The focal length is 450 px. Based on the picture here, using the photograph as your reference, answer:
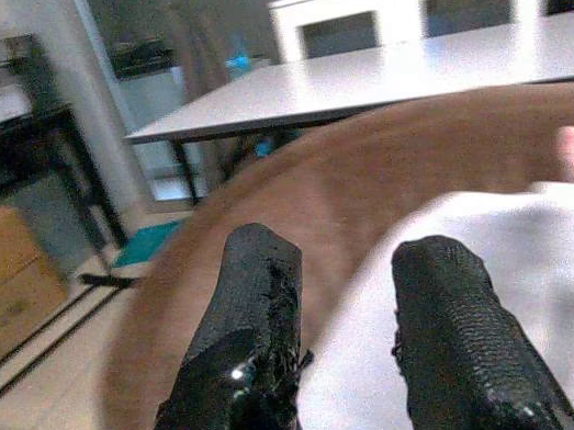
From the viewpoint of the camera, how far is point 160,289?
47.2cm

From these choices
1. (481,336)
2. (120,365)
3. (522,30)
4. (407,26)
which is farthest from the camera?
(407,26)

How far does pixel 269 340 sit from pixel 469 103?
0.538 m

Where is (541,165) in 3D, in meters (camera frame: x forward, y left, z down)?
(0.475, -0.282, -0.055)

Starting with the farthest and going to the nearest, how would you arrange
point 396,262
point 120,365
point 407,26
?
point 407,26 → point 120,365 → point 396,262

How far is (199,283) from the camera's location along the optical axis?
1.529 ft

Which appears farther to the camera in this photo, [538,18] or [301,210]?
[538,18]

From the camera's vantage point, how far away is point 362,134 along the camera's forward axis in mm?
555

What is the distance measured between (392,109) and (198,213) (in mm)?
281

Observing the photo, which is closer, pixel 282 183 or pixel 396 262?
pixel 396 262

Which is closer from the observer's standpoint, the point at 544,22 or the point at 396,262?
the point at 396,262

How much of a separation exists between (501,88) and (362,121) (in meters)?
0.174

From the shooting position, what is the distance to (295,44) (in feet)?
4.079

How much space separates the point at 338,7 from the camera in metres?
1.168

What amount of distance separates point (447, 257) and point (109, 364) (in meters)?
0.442

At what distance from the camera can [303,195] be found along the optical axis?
1.741 ft

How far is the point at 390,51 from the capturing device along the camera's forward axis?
3.273 ft

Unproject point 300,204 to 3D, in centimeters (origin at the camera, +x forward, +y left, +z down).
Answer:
(52.6, -1.7, -1.2)

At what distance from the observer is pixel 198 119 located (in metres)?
0.849

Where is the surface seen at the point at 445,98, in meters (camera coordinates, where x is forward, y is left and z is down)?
(0.554, -0.202, -0.149)

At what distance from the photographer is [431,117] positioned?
1.763ft

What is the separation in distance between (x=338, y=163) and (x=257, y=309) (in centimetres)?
48.5
